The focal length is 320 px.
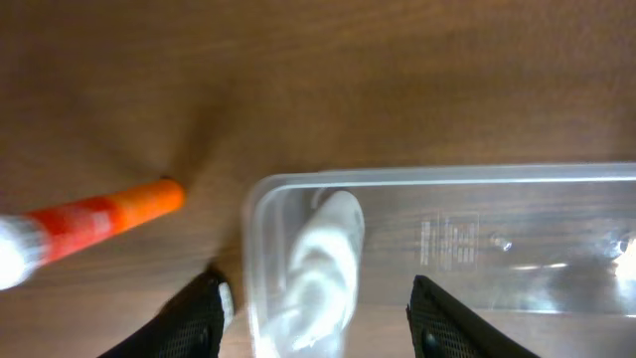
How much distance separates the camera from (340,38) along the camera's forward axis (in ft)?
0.773

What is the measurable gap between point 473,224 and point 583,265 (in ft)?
0.275

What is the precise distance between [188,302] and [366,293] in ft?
0.684

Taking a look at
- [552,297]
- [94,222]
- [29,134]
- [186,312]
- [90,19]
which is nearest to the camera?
[186,312]

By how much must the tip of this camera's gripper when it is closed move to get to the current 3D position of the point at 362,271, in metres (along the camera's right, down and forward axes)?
(0.035, 0.040, 0.164)

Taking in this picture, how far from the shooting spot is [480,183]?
0.236 meters

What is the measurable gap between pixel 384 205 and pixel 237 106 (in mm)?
138

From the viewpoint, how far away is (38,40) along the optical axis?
27.2 centimetres

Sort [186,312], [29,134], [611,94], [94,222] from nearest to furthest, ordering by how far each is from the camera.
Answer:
[186,312] < [94,222] < [611,94] < [29,134]

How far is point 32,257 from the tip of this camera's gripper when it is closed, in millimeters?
136

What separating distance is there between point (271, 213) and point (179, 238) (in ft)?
0.499

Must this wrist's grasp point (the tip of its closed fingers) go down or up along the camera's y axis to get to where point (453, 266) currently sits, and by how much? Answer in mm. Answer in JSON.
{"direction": "down", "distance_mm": 33}

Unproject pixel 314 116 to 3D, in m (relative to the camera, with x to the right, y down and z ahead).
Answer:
(-0.004, -0.048, 0.247)

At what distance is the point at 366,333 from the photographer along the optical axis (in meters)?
0.267

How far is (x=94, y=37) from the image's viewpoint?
10.38 inches

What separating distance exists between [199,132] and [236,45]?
7.5 centimetres

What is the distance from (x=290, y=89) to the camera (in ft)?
0.808

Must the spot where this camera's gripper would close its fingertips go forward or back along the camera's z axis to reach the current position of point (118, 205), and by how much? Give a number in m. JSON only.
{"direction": "forward", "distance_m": 0.107}

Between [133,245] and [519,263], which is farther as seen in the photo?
[133,245]

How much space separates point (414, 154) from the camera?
240 millimetres

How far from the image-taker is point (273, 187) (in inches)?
6.47

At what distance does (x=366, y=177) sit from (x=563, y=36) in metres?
0.163

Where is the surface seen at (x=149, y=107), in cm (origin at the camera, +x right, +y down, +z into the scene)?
(-14.1, -5.9, 26.5)

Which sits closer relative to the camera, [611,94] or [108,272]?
[611,94]

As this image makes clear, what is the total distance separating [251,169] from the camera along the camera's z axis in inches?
10.24

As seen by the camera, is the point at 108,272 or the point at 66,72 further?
the point at 108,272

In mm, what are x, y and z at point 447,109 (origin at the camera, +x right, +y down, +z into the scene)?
(92, -50, 232)
